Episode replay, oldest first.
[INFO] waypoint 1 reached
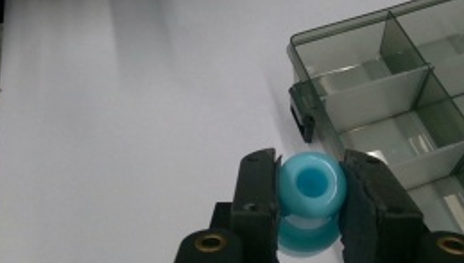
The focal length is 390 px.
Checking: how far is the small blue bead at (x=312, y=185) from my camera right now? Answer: 3.3 in
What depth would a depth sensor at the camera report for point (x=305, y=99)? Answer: 8.4 in
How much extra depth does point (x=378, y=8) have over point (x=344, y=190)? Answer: 8.2 in
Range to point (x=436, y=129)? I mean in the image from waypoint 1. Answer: 8.4 in
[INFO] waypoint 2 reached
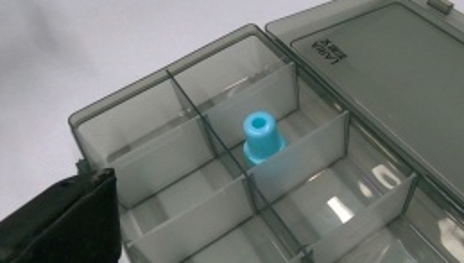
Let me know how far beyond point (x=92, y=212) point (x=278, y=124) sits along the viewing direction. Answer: 7.0 in
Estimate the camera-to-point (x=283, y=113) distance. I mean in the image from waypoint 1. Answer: 9.9 in
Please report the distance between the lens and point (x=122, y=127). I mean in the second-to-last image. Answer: 10.5 in
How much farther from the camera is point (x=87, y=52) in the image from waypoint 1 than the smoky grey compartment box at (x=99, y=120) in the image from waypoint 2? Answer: 2.6 in
